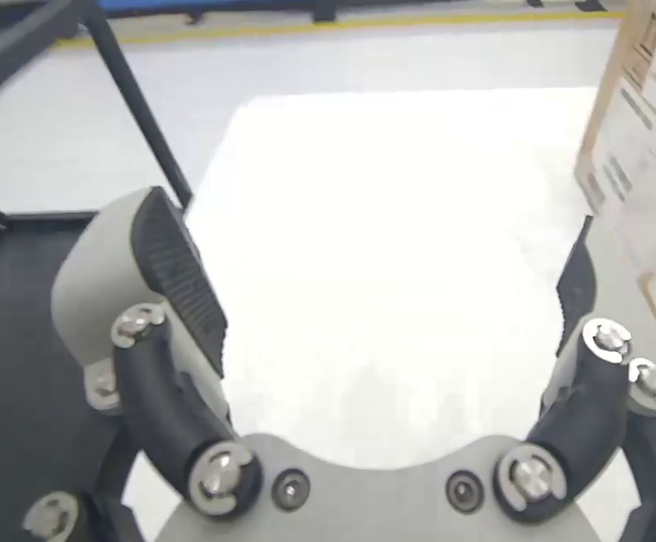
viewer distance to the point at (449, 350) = 0.25 meters
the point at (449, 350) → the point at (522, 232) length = 0.11 meters
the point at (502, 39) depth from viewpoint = 1.80 meters
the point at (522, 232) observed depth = 0.29 meters
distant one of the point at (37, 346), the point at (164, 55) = the point at (164, 55)
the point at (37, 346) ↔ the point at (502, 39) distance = 2.12 meters
